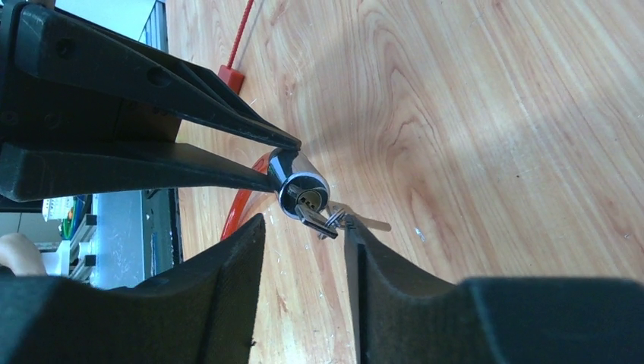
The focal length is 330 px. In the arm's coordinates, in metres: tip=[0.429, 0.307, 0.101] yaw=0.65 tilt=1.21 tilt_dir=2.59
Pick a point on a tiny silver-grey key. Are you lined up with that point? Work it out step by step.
Tiny silver-grey key: at (311, 218)
Spot straight below the gripper: (306, 222)
Gap right in the image: about 0.006 m
Gap up in the image: about 0.002 m
Image right, in the arm's axes = (cos(yaw), sin(yaw)) = (cos(0.65), sin(0.65)) = (0.796, 0.605)
Image up, in the arm's axes = (-sin(yaw), cos(yaw)) = (-0.605, 0.796)
Move = gap right * image right + gap up * image up = 0.006 * (0.796, 0.605) + 0.002 * (-0.605, 0.796) = (0.004, 0.005) m
Target = tip + move = (0.429, 0.307) + (0.004, 0.005) = (0.433, 0.312) m
Distance to move = sqrt(0.004^2 + 0.005^2) = 0.006 m
Lined up (within 0.02 m)? 0.006 < 0.02, so yes
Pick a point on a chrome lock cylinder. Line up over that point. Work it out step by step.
Chrome lock cylinder: at (302, 190)
Spot straight below the gripper: (306, 222)
Gap right in the image: about -0.002 m
Gap up in the image: about 0.015 m
Image right, in the arm's axes = (cos(yaw), sin(yaw)) = (cos(0.65), sin(0.65)) = (0.796, 0.605)
Image up, in the arm's axes = (-sin(yaw), cos(yaw)) = (-0.605, 0.796)
Move = gap right * image right + gap up * image up = -0.002 * (0.796, 0.605) + 0.015 * (-0.605, 0.796) = (-0.011, 0.011) m
Target = tip + move = (0.429, 0.307) + (-0.011, 0.011) = (0.418, 0.318) m
Distance to move = sqrt((-0.011)^2 + 0.011^2) = 0.016 m
Already lined up (within 0.02 m)? 0.016 < 0.02, so yes
